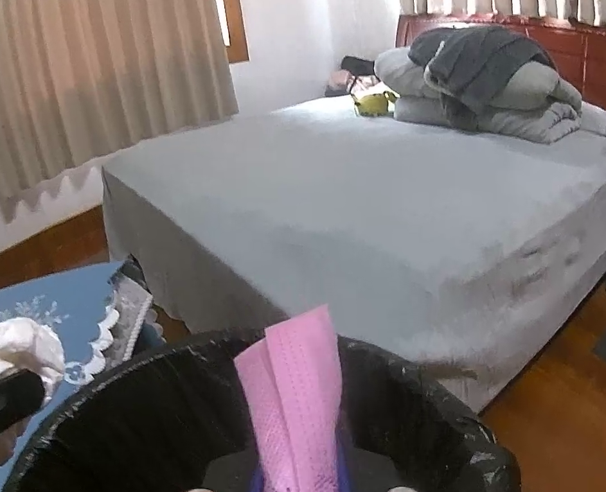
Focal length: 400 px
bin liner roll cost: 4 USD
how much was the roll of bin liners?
4 USD
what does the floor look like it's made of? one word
Wood
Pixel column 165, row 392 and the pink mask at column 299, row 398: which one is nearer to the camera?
pink mask at column 299, row 398
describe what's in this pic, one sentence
A bedroom with a large bed and bedding piled at one end, and a pink mask over a black-lined bin in the foreground.
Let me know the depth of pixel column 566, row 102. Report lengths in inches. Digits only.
47.2
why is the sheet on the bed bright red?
The sheet isn't red, it's grey.
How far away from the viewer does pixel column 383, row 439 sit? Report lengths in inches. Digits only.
10.3
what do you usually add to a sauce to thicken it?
Cornstarch or flour
